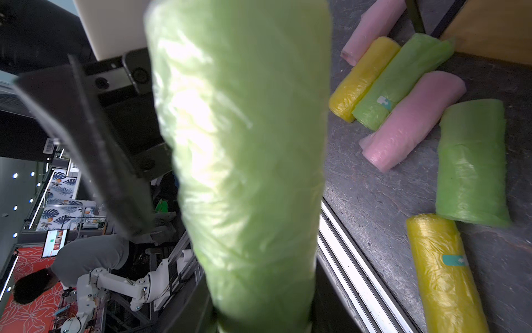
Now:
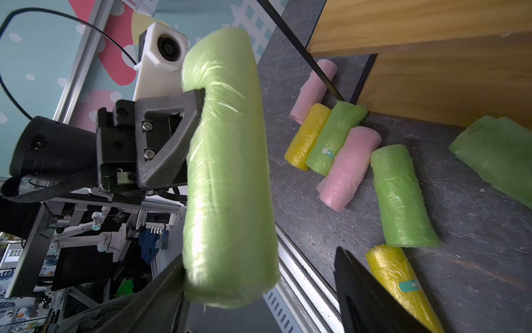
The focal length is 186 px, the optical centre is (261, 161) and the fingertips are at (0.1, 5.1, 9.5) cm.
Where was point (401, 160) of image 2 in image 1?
[490, 121]
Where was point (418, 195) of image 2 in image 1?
[501, 166]
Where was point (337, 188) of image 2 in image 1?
[388, 145]
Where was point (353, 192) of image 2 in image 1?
[407, 152]
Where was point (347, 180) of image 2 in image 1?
[404, 138]
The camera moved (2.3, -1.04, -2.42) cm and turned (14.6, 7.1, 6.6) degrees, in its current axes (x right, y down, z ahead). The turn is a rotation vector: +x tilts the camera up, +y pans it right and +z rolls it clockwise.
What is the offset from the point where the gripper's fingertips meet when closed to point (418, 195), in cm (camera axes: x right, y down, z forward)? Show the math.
Match in image 1: (501, 166)
Lens distortion: small
Corrected for the turn = (501, 166) rotated by (-14.6, -7.1, -6.6) degrees = (453, 187)
Parallax in x = 453 − 418 = 35 px
Pixels from centre = 453 − 261 = 192 px
Depth = (focal length × move right − pixels from centre × move ahead) / parallax = (186 × 2.3 − 192 × (-2.42)) / 35 = (427.8 − (-464.64)) / 35 = 892.44 / 35 = 25.5 cm
Right of the camera ≈ 21.5 cm
Down from the camera ≈ 4.4 cm
Offset = (right, down, depth) − fingertips = (21.5, 4.4, 25.5) − (0.1, 5.1, 9.5) = (21.4, -0.7, 16.0) cm
Between the fingers? no
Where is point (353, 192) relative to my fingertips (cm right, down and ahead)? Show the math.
Match in image 1: (407, 152)
Lens distortion: small
Corrected for the turn = (407, 152) rotated by (-14.6, -7.1, -6.6) degrees = (375, 184)
Parallax in x = 375 − 353 = 22 px
Pixels from centre = 375 − 261 = 114 px
Depth = (focal length × move right − pixels from centre × move ahead) / parallax = (186 × 2.3 − 114 × (-2.42)) / 22 = (427.8 − (-275.88)) / 22 = 703.68 / 22 = 32.0 cm
Right of the camera ≈ 15.8 cm
Down from the camera ≈ 5.0 cm
Offset = (right, down, depth) − fingertips = (15.8, 5.0, 32.0) − (0.1, 5.1, 9.5) = (15.7, -0.1, 22.5) cm
Between the fingers? no
